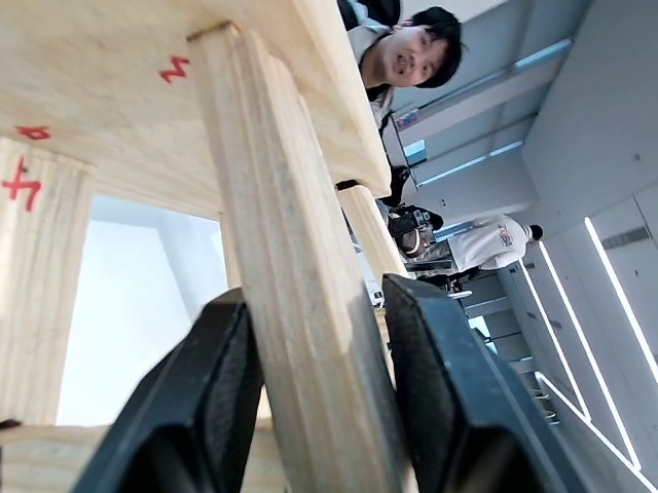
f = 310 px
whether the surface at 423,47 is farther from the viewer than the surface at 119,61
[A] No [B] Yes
[B] Yes
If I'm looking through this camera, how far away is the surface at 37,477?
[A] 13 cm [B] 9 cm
[B] 9 cm
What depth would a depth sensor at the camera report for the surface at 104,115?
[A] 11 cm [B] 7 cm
[A] 11 cm
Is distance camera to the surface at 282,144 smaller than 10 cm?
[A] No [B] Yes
[B] Yes
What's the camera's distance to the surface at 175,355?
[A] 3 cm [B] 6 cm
[B] 6 cm
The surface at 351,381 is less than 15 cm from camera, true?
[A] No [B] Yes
[B] Yes
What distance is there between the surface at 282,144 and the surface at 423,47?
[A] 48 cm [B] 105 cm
[B] 105 cm
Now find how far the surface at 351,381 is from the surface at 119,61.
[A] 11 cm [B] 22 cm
[A] 11 cm
